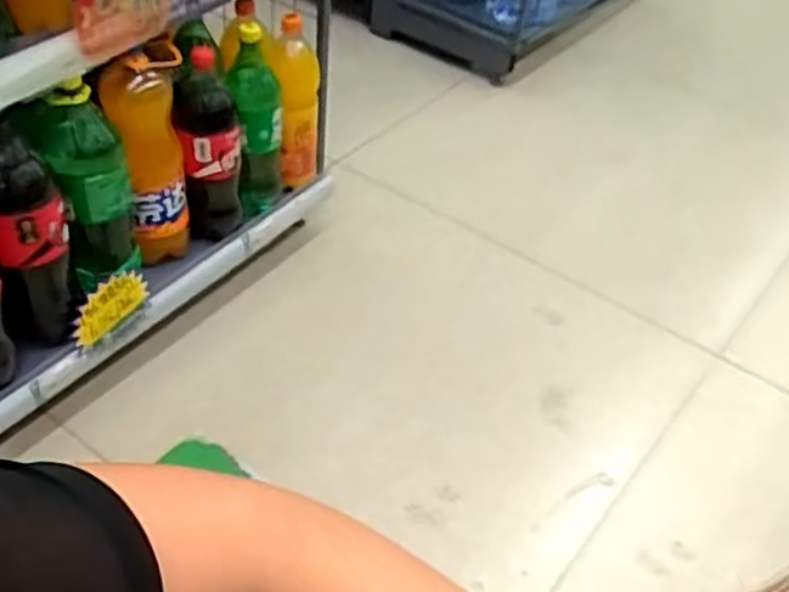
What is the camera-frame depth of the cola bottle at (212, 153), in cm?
123.3
